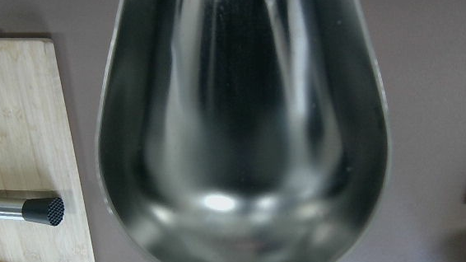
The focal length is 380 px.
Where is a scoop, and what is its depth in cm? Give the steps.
Pixel: (242, 138)
Edges: (100, 175), (384, 175)
Apparent span = 384 - 100 = 284 px
Physical span ≈ 12.3 cm
Depth = focal length × physical span / apparent span = 380 × 12.3 / 284 = 16.5 cm
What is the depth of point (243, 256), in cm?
13.9
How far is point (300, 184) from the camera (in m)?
0.149
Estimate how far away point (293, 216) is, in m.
0.146
